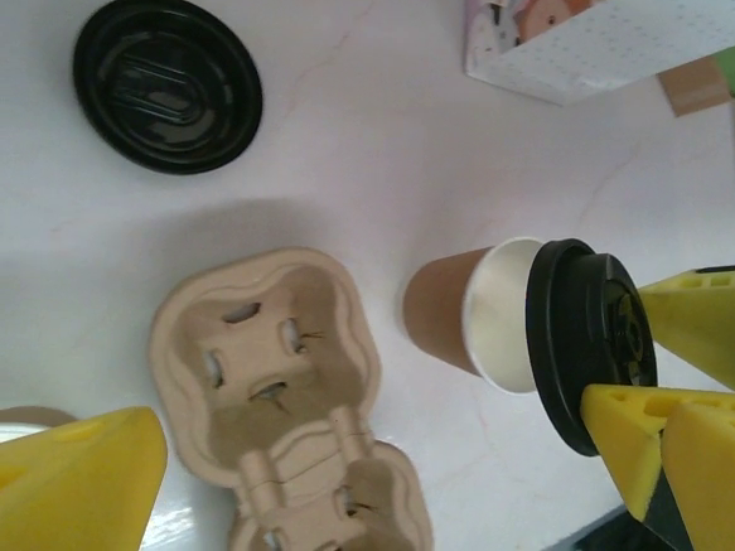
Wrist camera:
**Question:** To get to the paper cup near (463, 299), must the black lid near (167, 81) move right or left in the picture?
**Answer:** right

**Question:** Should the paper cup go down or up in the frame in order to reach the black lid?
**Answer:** up

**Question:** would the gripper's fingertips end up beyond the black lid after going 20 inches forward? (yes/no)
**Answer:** yes

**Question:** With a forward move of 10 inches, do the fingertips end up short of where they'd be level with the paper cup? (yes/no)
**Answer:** no

